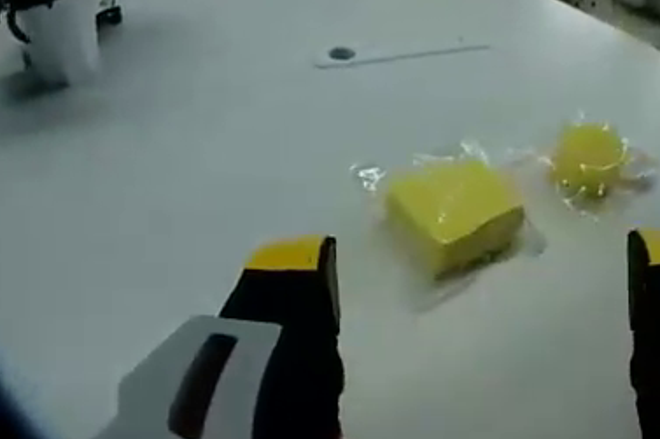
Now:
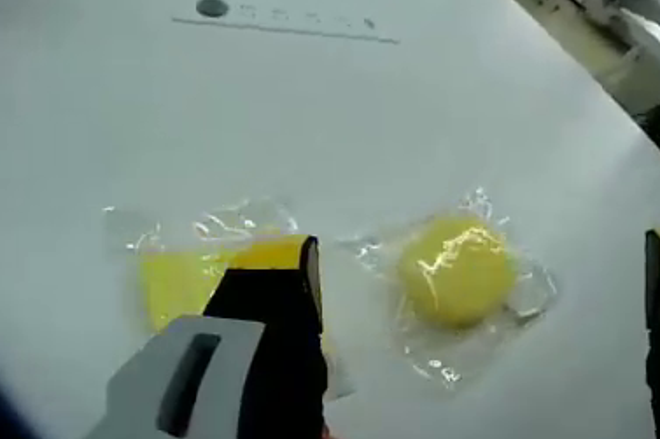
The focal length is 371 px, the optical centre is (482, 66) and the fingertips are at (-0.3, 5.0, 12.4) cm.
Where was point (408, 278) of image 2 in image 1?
[563, 165]
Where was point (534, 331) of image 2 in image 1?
[651, 195]
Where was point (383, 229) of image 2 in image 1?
[535, 146]
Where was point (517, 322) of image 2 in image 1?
[638, 190]
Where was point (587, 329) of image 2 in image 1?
out of view
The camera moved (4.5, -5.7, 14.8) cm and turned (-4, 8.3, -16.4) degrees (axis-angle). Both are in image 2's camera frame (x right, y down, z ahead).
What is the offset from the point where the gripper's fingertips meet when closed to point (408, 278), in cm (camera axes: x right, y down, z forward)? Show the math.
In image 1: (563, 165)
Lens distortion: too large to triangulate
Estimated depth ≈ 20.5 cm
Right of the camera ≈ -4.7 cm
Down from the camera ≈ 13.6 cm
Offset = (right, down, depth) - fingertips = (-4.7, 13.6, 20.5) - (-0.3, 5.0, 12.4) = (-4.4, 8.6, 8.1) cm
If I closed now, would that point be between the fingertips? no
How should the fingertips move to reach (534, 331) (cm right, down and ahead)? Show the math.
In image 1: (651, 195)
Lens distortion: too large to triangulate
Estimated depth ≈ 23.5 cm
Right of the camera ≈ 4.1 cm
Down from the camera ≈ 20.9 cm
Offset = (right, down, depth) - fingertips = (4.1, 20.9, 23.5) - (-0.3, 5.0, 12.4) = (4.4, 15.9, 11.1) cm
If I closed now, would that point be between the fingertips? no
